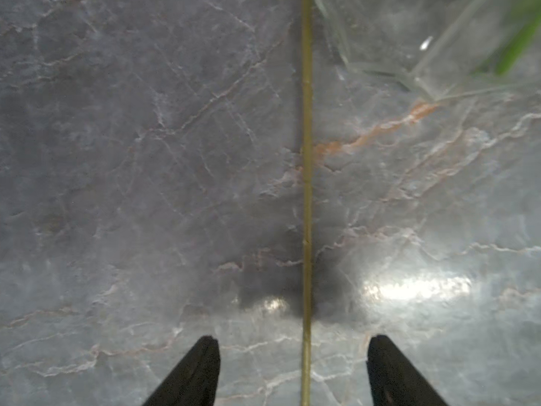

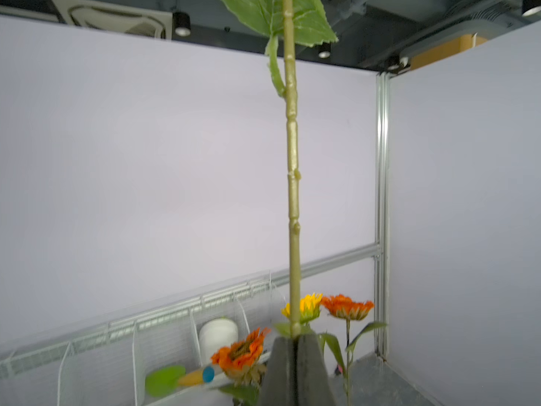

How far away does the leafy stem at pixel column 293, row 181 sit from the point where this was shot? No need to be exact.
about 10 centimetres
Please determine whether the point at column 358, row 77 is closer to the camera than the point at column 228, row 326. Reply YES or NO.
NO
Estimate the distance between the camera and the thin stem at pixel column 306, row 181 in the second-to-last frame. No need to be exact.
about 11 centimetres
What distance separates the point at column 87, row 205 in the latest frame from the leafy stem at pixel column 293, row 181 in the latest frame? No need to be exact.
about 57 centimetres
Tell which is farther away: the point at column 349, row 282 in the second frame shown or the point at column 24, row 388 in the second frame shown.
the point at column 349, row 282 in the second frame shown
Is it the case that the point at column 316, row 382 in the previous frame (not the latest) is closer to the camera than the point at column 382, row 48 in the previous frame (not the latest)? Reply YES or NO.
NO
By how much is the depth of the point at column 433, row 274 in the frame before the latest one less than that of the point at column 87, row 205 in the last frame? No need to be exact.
42 centimetres
